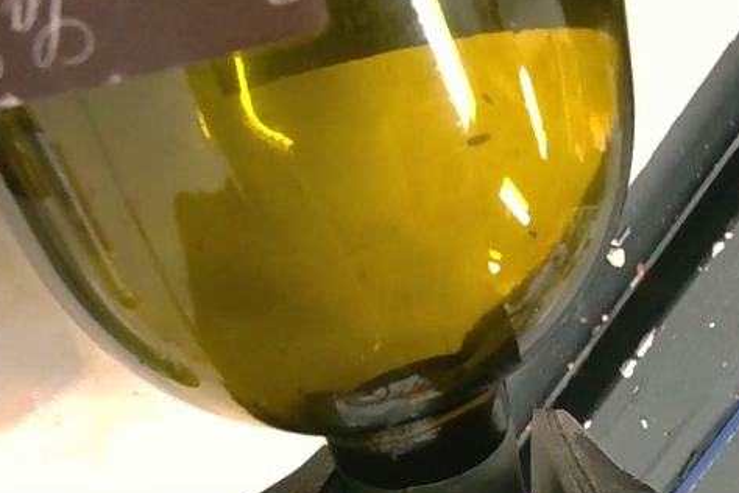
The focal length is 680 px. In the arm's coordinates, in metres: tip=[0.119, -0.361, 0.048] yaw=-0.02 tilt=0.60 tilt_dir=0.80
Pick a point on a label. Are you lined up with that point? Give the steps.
Label: at (16, 35)
Where the gripper would land if it went straight down: (406, 362)
Gap right in the image ≈ -0.063 m
Gap up in the image ≈ 0.080 m
Image right, in the arm's axes = (cos(yaw), sin(yaw)) = (cos(-0.02), sin(-0.02)) = (1.000, -0.020)
Image up, in the arm's axes = (-sin(yaw), cos(yaw)) = (0.020, 1.000)
Move = gap right * image right + gap up * image up = -0.063 * (1.000, -0.020) + 0.080 * (0.020, 1.000) = (-0.061, 0.081) m
New position = tip + move = (0.119, -0.361) + (-0.061, 0.081) = (0.058, -0.280) m
Distance to move = sqrt((-0.061)^2 + 0.081^2) = 0.101 m
Lined up (within 0.02 m)? 0.101 >= 0.02, so no
